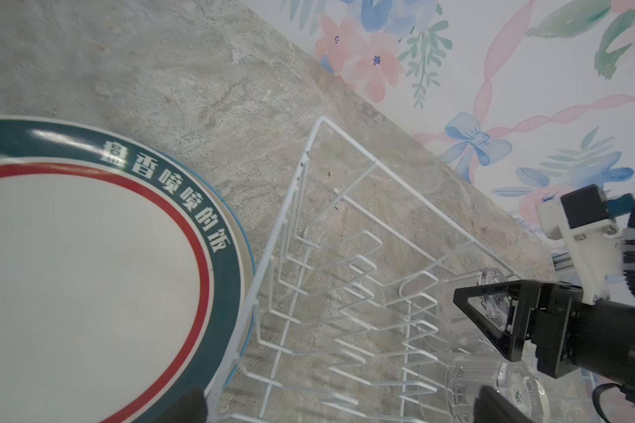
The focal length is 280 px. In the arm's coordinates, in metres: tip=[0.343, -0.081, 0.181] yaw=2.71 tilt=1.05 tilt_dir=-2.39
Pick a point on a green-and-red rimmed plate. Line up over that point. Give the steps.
Green-and-red rimmed plate: pixel (80, 289)
Spot straight below the gripper: (219, 397)
Offset right in the image ≈ -0.101 m
Offset up in the image ≈ 0.058 m
Image right, in the arm's axes = (cos(yaw), sin(yaw)) = (cos(2.71), sin(2.71)) = (-0.908, 0.418)
Image up, in the arm's axes = (-sin(yaw), cos(yaw)) = (-0.418, -0.908)
Move = offset right * image right + offset up * image up = -0.101 * (-0.908, 0.418) + 0.058 * (-0.418, -0.908) = (0.067, -0.095) m
New position = tip + move = (0.343, -0.081) + (0.067, -0.095) = (0.410, -0.176) m
Length of the move = sqrt(0.067^2 + (-0.095)^2) = 0.116 m
Lined up to begin with (within 0.02 m)? 0.116 >= 0.02, so no
